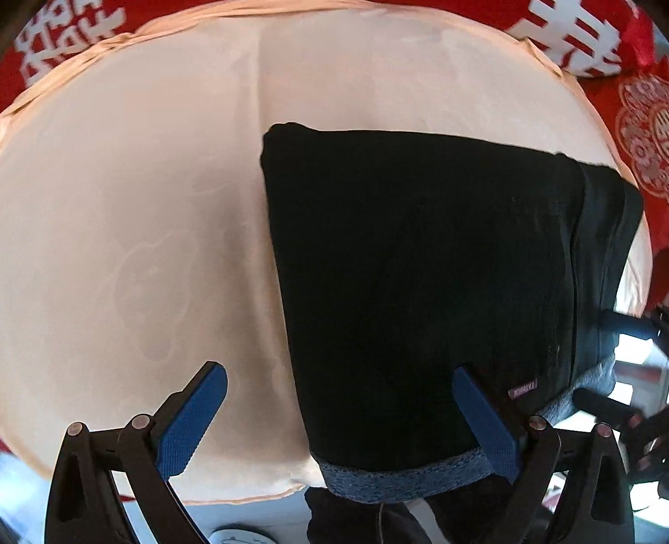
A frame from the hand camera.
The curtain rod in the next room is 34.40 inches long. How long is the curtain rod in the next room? 34.40 inches
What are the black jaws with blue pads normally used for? Gripping and picking up objects
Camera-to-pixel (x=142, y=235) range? Maybe 6.0 in.
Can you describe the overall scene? A pale, round cloth-covered surface lies over red fabric with white and patterned designs. Folded dark cloth rests on its right side, and black gripper jaws reach in from the bottom and right. Part of the floor and a person's dark clothing and shoe seem to show at the bottom.
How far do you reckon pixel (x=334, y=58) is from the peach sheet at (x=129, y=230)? Estimated: 8.9 in.
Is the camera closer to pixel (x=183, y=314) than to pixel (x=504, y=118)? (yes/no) yes
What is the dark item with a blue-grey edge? It is a folded piece of dark fabric that looks like a garment.
